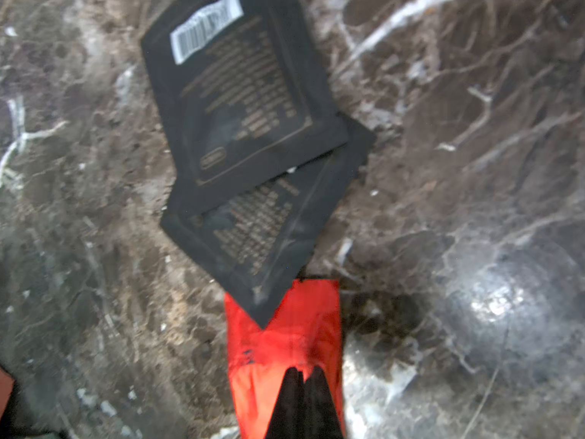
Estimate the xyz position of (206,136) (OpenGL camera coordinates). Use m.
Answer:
(-0.040, 0.035, -0.122)

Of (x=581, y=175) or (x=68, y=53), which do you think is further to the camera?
(x=68, y=53)

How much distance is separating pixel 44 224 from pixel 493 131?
256 mm

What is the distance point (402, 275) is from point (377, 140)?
51 millimetres

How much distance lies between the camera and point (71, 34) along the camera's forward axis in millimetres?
154

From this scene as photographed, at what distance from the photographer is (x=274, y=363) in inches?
4.11

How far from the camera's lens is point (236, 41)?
0.370 feet

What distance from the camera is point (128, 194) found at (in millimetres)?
150

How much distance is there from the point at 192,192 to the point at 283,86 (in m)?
0.06

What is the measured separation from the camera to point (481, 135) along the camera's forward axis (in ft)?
0.29

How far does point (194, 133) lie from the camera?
0.12 m

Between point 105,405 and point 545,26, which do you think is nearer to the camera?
point 545,26

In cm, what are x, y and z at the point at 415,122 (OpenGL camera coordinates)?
(4.6, 3.3, -9.6)

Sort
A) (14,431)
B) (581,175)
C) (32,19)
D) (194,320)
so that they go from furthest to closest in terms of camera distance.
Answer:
(14,431) > (32,19) > (194,320) > (581,175)

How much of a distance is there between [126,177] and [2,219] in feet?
0.42

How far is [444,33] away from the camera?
9.1 cm

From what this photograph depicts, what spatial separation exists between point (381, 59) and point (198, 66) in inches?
3.17

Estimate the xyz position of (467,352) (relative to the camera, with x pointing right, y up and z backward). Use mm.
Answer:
(67, -47, -95)

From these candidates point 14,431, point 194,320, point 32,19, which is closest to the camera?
point 194,320

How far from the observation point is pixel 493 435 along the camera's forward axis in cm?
9.3

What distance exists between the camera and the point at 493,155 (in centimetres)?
8.8

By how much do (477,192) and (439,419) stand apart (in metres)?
0.09
